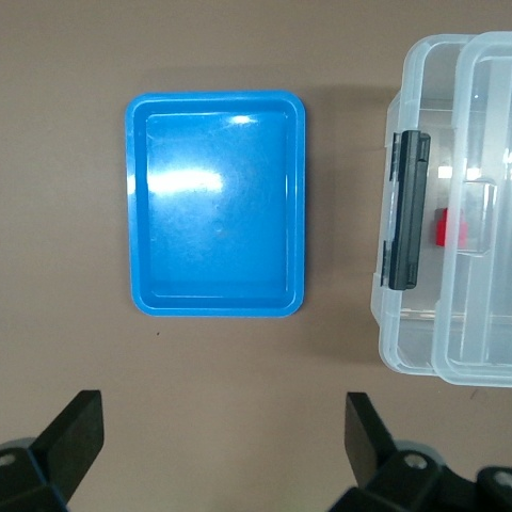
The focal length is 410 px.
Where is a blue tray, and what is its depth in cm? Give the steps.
Position in the image: (217, 184)
Edges: (215, 93), (215, 315)
Apparent size = 315 - 93 = 222 px
True size ≈ 32.9 cm
Depth = focal length * true size / apparent size = 410 * 32.9 / 222 = 60.8 cm
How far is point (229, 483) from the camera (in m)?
0.699
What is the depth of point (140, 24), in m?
0.613
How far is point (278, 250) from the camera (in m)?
0.646
